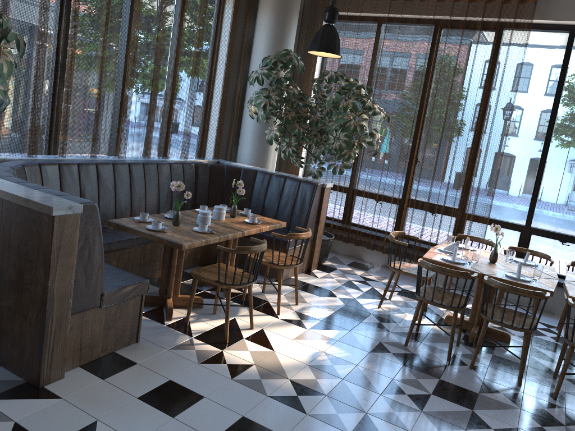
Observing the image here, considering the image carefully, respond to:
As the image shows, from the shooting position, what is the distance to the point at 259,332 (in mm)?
4345

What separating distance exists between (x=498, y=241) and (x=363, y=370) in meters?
3.62

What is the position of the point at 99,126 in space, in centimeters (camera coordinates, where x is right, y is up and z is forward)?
(-196, 71, 517)

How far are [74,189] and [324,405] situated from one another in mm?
3012

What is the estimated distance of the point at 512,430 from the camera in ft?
11.3

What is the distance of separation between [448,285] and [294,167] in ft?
9.33

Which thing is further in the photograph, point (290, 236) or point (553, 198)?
point (553, 198)

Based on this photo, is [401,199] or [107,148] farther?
[401,199]

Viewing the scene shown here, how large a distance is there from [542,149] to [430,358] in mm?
3505

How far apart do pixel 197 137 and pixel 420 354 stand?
12.9 ft

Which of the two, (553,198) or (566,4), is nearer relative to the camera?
(566,4)

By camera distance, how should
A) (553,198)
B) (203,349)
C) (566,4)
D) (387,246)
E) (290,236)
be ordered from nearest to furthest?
(203,349)
(290,236)
(566,4)
(553,198)
(387,246)

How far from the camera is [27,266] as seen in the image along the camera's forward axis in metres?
3.04

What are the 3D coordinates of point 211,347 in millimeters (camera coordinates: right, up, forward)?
(-602, -1210, 3938)

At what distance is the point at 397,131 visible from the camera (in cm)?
691

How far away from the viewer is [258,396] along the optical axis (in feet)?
11.0

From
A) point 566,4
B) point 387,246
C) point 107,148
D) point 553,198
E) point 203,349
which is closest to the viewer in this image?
point 203,349

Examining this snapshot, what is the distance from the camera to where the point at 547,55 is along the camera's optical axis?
20.7 ft

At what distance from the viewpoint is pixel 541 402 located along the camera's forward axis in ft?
12.8

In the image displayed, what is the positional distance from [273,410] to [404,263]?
2846mm

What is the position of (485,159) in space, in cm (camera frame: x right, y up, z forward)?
(251, 45, 630)

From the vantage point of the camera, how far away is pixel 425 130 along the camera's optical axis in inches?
261

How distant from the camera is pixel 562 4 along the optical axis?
597 centimetres
